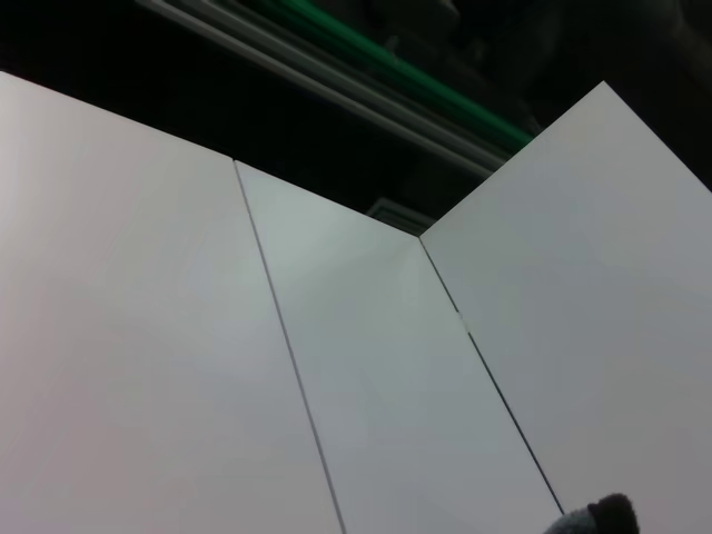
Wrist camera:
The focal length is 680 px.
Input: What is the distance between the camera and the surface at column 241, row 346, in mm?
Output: ~635 millimetres
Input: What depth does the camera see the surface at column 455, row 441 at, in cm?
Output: ~77 centimetres
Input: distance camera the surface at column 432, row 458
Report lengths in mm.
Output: ~715 millimetres
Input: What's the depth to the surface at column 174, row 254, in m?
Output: ~0.66 metres
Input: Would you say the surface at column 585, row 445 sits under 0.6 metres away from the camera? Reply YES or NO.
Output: NO
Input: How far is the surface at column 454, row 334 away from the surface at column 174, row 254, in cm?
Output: ~45 centimetres
